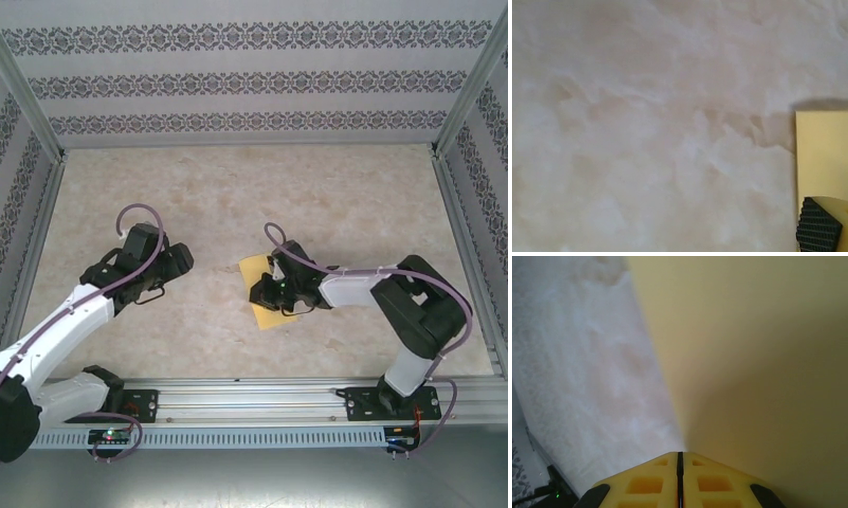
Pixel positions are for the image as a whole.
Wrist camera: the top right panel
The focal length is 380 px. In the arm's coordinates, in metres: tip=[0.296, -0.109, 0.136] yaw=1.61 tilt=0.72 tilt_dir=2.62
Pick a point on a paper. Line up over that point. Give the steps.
Paper: at (842, 151)
Where the gripper would land: (556, 166)
Error right in the image ≈ 0.201 m
Error up in the image ≈ 0.005 m
Image right, in the arm's axes = (cos(yaw), sin(yaw)) = (cos(1.61), sin(1.61)) = (-0.039, 0.999)
Image up, in the arm's axes = (-sin(yaw), cos(yaw)) = (-0.999, -0.039)
Move = error right · image right + error up · image up = 0.201 · (-0.039, 0.999) + 0.005 · (-0.999, -0.039) = (-0.013, 0.201) m
Target = tip + move = (0.296, -0.109) + (-0.013, 0.201) = (0.283, 0.092) m
Length of the move = √((-0.013)² + 0.201²) = 0.201 m
Already lined up (within 0.02 m)? 0.201 ≥ 0.02, so no
